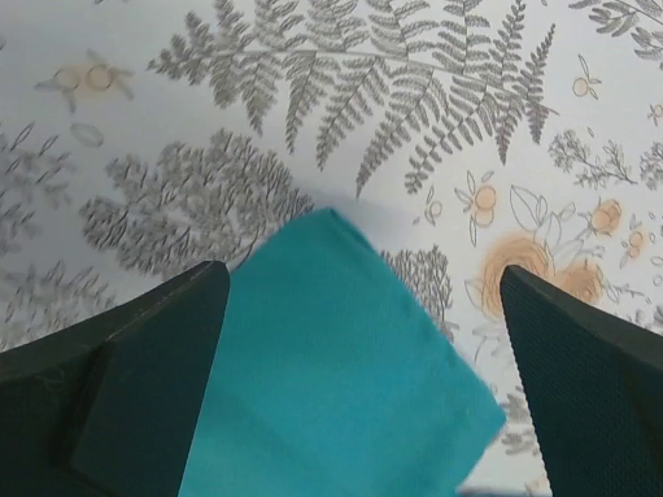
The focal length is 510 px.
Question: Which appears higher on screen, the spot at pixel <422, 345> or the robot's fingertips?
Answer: the robot's fingertips

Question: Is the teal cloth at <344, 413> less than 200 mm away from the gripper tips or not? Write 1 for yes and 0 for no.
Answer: 1

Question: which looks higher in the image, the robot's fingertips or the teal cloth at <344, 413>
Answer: the robot's fingertips

